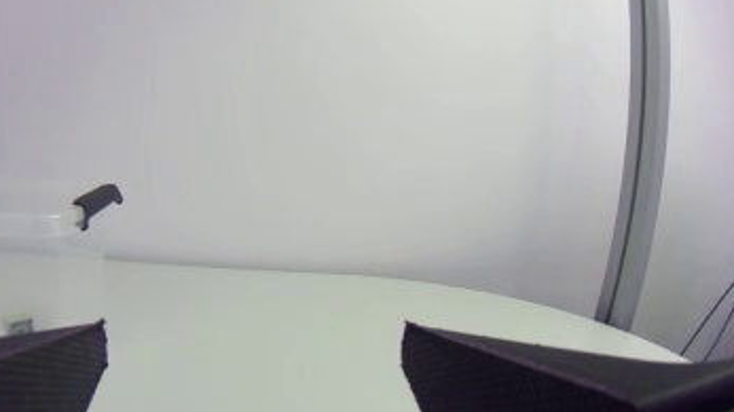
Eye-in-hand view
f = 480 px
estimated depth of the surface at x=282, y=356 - 0.505 meters
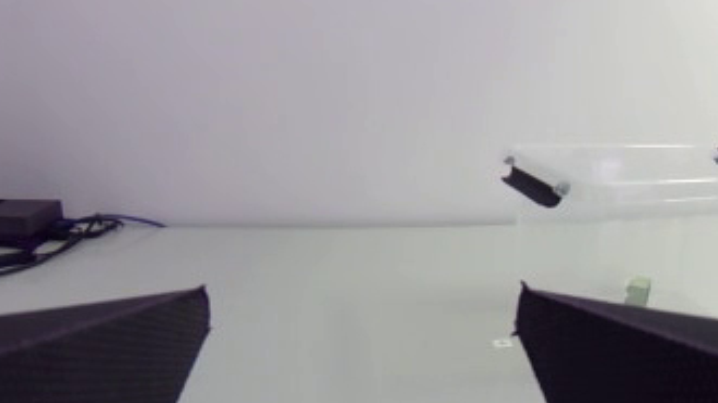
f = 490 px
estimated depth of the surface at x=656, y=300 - 0.368 meters
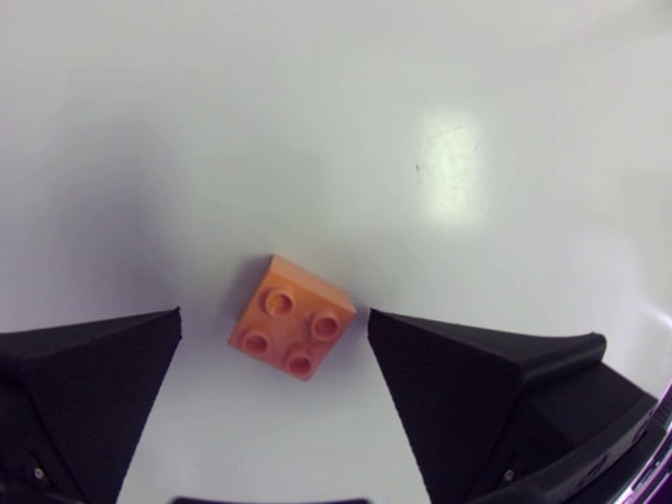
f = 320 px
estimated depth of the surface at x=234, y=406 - 0.126 meters
